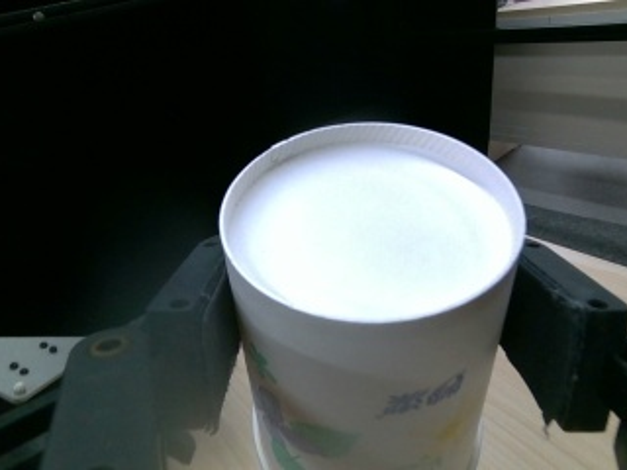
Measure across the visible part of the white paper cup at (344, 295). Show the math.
Actual span ≈ 4.6 cm
Opposite edges: (234, 295), (508, 295)
Span in the image = 508 − 234 = 274 px
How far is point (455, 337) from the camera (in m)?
0.066
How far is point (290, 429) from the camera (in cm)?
8.2
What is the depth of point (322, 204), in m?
0.084
